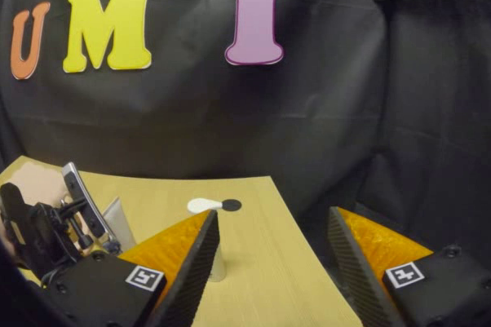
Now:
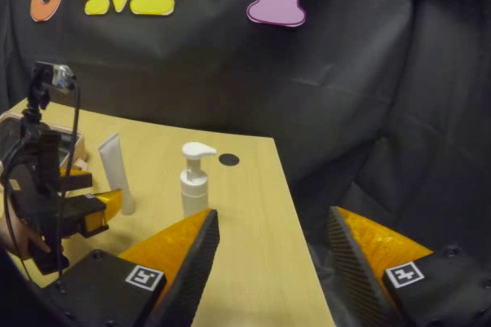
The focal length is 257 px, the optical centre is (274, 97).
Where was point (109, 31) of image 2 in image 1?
[90, 89]
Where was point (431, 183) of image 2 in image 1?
[437, 192]
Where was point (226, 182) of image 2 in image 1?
[233, 227]
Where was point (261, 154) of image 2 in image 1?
[261, 193]
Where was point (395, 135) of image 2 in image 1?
[391, 152]
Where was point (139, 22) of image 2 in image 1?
[118, 78]
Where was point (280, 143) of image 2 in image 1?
[278, 180]
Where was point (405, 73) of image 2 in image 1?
[390, 91]
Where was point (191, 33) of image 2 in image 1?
[172, 84]
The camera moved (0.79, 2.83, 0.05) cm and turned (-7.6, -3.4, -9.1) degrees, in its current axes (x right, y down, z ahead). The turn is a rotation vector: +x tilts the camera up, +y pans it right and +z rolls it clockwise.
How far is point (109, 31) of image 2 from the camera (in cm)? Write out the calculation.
In image 1: (90, 89)
Lens distortion: too large to triangulate
Estimated depth ≈ 63.7 cm
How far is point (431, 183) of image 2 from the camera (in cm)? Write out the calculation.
In image 1: (437, 192)
Lens distortion: too large to triangulate
Estimated depth ≈ 66.7 cm
